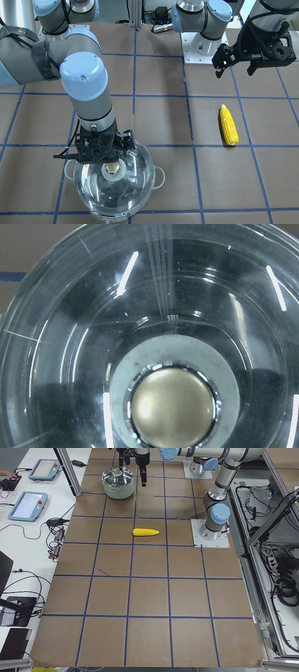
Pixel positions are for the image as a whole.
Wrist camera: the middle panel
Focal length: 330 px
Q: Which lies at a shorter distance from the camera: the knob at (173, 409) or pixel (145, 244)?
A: the knob at (173, 409)
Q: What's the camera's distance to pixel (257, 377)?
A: 0.269 meters
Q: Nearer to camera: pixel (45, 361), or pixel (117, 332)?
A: pixel (45, 361)
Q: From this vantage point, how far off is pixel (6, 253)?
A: 0.368 meters
